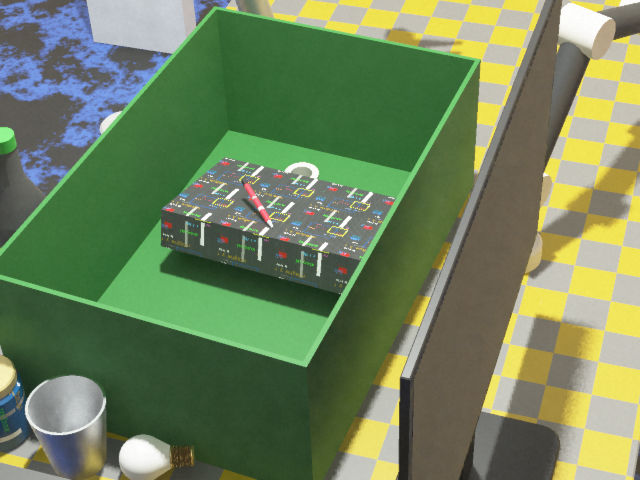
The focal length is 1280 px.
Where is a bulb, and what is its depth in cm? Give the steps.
Position in the image: (152, 457)
Endpoints: (119, 457), (193, 457)
Apparent span = 193 - 119 = 74 px
True span ≈ 8.4 cm
Depth = focal length · true span / apparent span = 1280 · 8.4 / 74 = 145.3 cm
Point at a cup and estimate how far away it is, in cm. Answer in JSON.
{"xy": [69, 413], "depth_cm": 151.2}
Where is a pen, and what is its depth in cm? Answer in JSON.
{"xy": [257, 202], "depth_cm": 168.5}
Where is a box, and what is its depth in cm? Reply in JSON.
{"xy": [298, 214], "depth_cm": 170.4}
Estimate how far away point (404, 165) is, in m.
1.890
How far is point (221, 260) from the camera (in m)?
1.689
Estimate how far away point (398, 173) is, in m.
1.893
